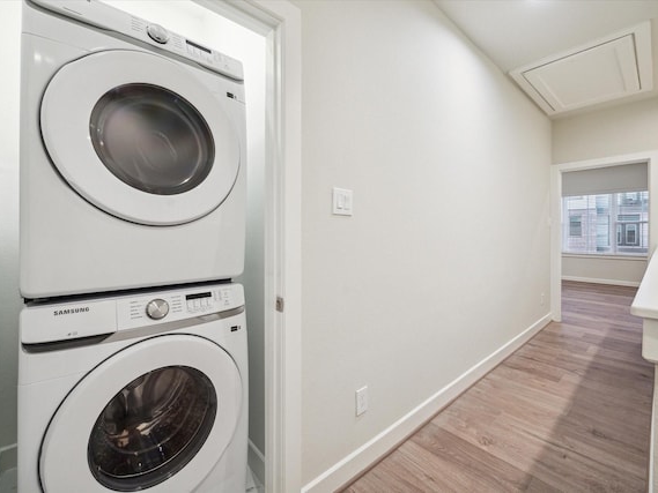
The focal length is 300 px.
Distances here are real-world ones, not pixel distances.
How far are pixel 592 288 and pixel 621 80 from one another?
4.44 metres

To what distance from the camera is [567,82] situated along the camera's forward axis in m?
2.68

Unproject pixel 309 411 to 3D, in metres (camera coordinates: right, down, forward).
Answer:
(-0.08, 0.66, 1.19)

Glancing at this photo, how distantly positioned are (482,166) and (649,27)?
131cm

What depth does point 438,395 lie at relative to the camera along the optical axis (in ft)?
6.00

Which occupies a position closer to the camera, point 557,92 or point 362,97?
point 362,97

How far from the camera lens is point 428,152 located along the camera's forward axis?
5.70ft

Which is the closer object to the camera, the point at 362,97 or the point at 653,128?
the point at 362,97

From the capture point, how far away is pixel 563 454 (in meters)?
1.48

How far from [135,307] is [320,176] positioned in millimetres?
782

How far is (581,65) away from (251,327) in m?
3.20

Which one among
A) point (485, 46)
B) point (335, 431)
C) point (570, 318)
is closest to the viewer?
point (335, 431)

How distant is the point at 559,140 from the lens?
356cm

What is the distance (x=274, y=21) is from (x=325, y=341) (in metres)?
1.22

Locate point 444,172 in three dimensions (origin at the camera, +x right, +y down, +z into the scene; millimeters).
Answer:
(722, -462, 1871)

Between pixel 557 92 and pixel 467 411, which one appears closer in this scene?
pixel 467 411

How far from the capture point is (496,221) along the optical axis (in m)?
2.45

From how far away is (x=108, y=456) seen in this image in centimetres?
88

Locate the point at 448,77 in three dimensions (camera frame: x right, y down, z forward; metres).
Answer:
(0.75, -1.06, 1.88)

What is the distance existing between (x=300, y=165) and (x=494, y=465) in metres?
1.63

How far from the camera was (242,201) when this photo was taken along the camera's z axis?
43.8 inches

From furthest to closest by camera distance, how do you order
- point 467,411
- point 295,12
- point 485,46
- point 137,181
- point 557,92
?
point 557,92 > point 485,46 > point 467,411 > point 295,12 > point 137,181

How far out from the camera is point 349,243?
4.33 feet
